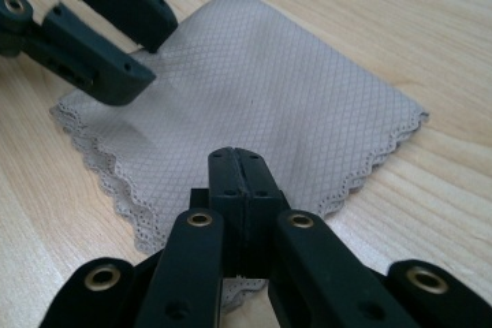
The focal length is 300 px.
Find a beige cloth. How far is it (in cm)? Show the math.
Location: (261, 89)
Endpoints: (115, 209), (345, 59)
Apparent span = sqrt((345 - 115)**2 + (209 - 59)**2) = 275 px
Actual span ~ 13.0 cm
Depth = focal length * actual span / apparent span = 300 * 13.0 / 275 = 14.2 cm
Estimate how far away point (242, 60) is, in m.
0.154
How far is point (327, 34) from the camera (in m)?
0.166
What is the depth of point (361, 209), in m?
0.115
